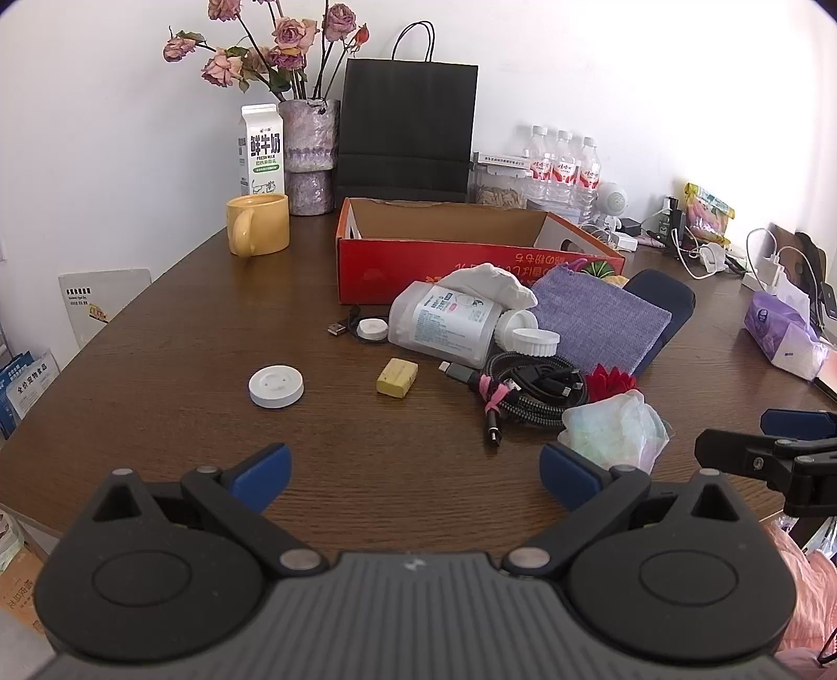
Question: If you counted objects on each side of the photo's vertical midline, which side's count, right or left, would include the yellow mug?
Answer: Left.

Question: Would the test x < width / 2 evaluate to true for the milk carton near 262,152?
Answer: Yes.

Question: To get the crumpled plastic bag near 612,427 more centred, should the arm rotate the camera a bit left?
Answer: No.

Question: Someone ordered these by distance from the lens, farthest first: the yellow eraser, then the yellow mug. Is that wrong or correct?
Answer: Wrong.

